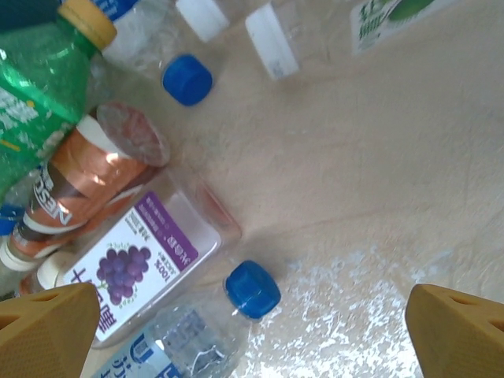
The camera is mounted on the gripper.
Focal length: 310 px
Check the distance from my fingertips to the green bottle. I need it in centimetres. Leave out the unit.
17.2

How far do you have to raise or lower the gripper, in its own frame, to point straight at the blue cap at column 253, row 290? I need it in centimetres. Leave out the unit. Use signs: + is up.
-5.8

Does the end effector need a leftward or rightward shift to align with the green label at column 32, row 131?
left

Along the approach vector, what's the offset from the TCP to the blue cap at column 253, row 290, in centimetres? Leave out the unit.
6.1

